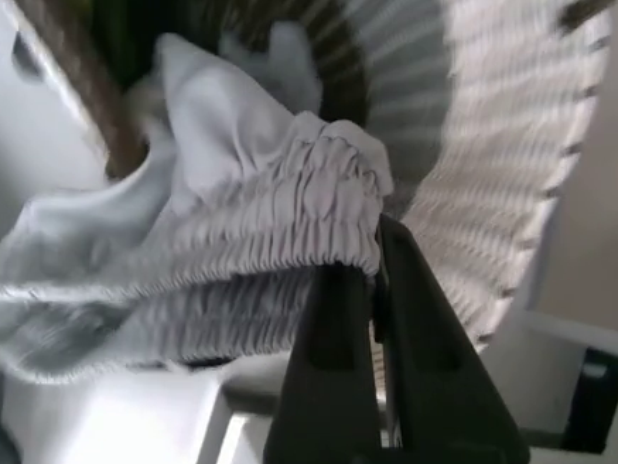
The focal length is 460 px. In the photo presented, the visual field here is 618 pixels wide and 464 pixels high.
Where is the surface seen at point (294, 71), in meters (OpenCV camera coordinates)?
(-0.017, -0.193, 0.558)

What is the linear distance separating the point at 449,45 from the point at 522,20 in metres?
0.077

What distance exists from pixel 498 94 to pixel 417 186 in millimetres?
100

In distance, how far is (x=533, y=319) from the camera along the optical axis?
876mm

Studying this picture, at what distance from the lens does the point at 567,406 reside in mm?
990

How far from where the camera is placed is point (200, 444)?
70.2cm

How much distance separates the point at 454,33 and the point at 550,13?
0.093 m

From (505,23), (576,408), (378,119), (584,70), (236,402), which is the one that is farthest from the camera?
(576,408)

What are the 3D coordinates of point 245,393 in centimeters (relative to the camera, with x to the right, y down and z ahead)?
(-9.8, 25.0, 70.9)

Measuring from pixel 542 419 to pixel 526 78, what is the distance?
0.913 m

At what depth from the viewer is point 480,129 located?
1.179ft

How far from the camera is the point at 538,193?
0.940ft

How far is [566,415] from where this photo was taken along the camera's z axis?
98.9cm

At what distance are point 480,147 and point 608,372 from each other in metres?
0.840

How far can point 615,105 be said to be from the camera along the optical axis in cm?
82.4

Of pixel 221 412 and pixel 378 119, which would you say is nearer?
pixel 378 119

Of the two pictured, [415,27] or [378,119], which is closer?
[415,27]

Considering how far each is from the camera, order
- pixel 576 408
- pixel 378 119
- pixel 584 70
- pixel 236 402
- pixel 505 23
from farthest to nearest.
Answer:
pixel 576 408
pixel 236 402
pixel 378 119
pixel 505 23
pixel 584 70

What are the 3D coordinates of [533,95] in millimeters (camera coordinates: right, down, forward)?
(157, -95, 316)

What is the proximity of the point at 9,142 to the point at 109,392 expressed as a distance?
1.166ft

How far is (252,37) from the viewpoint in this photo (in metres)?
0.564

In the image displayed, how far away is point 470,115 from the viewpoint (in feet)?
1.223

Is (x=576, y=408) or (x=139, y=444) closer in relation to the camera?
(x=139, y=444)
